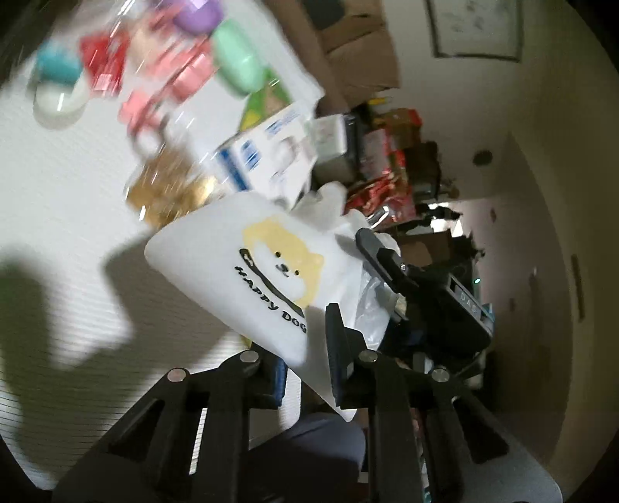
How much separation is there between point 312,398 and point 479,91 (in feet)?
9.085

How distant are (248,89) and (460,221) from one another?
406.7 centimetres

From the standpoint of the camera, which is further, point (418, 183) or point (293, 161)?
point (418, 183)

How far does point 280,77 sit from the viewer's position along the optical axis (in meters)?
0.429

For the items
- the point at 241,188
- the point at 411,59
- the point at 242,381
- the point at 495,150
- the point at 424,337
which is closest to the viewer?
the point at 242,381

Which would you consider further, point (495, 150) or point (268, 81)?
point (495, 150)

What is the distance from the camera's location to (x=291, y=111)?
38.2 centimetres

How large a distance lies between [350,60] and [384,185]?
1.312m

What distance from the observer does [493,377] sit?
2.672m

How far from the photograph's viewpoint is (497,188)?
2.769m

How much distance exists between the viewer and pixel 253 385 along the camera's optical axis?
0.072 metres

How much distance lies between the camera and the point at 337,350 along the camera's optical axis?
86mm

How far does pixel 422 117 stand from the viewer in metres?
2.015

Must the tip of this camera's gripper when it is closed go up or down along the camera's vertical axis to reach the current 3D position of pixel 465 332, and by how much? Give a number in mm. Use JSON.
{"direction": "down", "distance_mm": 32}

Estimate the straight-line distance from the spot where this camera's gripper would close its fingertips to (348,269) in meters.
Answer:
0.050

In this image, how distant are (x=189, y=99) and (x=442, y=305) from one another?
12.16 inches

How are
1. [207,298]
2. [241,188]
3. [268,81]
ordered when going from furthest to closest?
[268,81] → [241,188] → [207,298]

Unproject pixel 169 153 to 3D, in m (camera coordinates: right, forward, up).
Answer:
(-0.124, 0.176, 0.087)

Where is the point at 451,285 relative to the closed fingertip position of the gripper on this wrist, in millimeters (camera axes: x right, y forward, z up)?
(104, 18, 8)

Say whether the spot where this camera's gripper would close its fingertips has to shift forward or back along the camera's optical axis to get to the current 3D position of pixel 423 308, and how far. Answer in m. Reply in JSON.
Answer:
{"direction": "forward", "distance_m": 0.036}

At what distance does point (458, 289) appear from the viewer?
0.481ft

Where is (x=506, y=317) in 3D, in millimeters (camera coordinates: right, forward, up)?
(3165, 2697, -1085)

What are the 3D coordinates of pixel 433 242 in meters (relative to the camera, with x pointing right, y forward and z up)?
(1.104, 1.892, 0.057)

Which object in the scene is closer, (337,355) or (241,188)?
(337,355)

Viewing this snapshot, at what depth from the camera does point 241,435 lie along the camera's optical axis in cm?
4.6

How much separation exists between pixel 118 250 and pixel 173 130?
12.5 cm

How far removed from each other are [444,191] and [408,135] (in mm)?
1292
